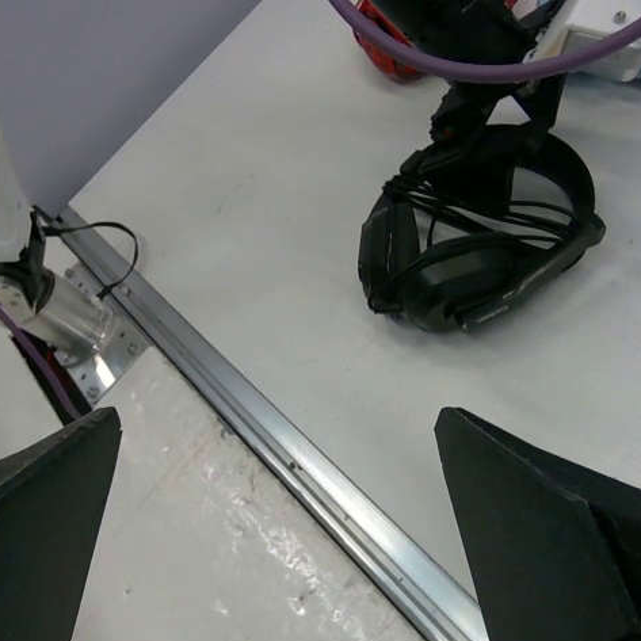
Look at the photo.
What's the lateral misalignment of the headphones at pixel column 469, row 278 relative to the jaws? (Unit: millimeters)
right 131
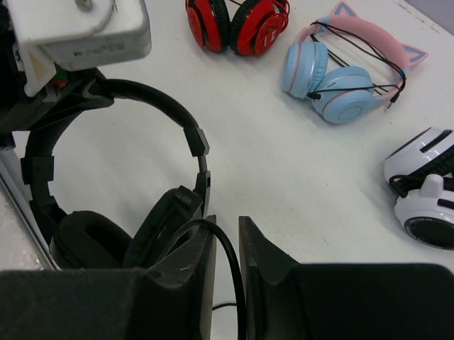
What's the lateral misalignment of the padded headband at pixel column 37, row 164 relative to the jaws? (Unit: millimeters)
left 167
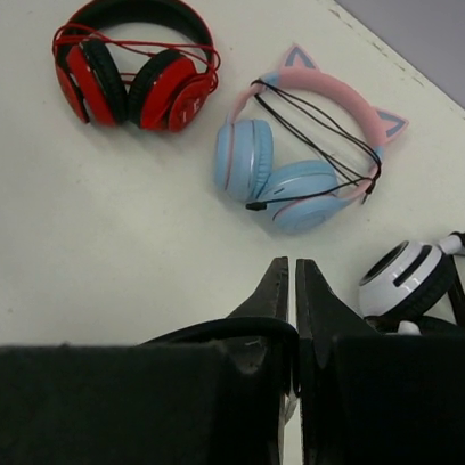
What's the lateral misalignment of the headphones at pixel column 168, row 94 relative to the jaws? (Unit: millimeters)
left 120
